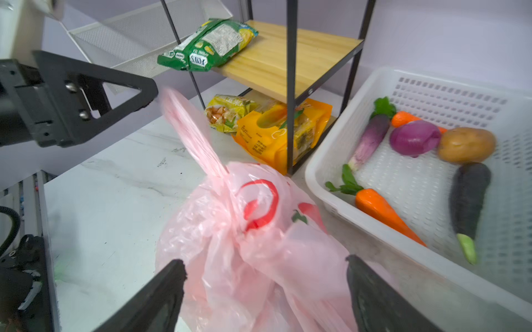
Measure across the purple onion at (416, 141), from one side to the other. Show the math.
Physical span ≈ 5.7 cm
Opposite edges: (408, 123), (422, 153)
Span in pixels = √((422 - 408)² + (153 - 123)²) = 33 px
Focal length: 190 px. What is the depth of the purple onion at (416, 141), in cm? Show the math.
Depth = focal length × physical span / span in pixels = 190 × 5.7 / 33 = 32.8 cm
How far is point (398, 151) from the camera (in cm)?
35.5
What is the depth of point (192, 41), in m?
0.33
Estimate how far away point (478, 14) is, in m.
0.30
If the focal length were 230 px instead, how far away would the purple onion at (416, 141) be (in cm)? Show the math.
Depth = focal length × physical span / span in pixels = 230 × 5.7 / 33 = 39.7 cm
